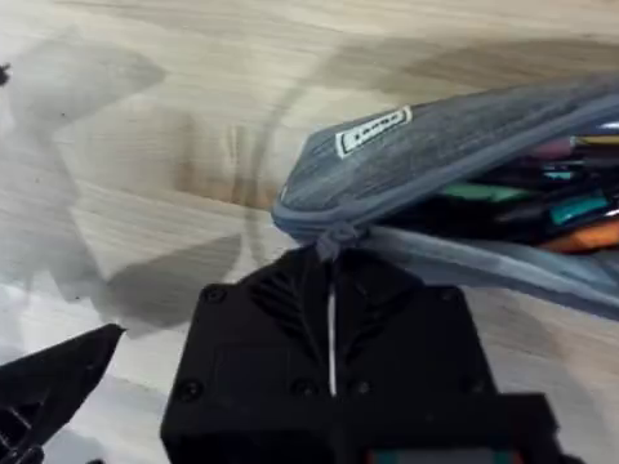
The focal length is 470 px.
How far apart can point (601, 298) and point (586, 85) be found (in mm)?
90

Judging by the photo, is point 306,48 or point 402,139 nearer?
point 402,139

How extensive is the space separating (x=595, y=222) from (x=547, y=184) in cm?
2.6

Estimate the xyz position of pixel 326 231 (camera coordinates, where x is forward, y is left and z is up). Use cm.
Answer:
(19.5, -0.7, 0.0)

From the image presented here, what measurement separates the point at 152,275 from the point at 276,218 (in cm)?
13.0

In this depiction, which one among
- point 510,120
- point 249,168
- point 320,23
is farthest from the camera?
point 249,168

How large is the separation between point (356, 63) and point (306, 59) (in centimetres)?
2.7

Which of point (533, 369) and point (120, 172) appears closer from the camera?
point (533, 369)

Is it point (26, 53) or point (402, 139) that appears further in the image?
point (26, 53)

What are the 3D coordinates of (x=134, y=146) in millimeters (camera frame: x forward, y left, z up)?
(285, 104, 51)

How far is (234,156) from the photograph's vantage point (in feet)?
0.900

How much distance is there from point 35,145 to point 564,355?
339mm

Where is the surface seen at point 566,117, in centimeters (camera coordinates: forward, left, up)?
(14.7, -8.2, 3.6)

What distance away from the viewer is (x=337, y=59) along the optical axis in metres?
0.251

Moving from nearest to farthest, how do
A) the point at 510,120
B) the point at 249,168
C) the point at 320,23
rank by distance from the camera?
the point at 510,120
the point at 320,23
the point at 249,168

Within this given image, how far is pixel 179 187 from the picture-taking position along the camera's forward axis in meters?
0.285

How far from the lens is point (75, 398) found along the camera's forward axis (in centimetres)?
16.5

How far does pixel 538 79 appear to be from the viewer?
0.234 meters

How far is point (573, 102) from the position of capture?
0.485ft

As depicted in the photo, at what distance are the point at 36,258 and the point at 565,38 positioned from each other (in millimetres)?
337

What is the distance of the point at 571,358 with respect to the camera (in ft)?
0.862

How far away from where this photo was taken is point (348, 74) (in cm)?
25.2

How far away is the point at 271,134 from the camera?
267 millimetres
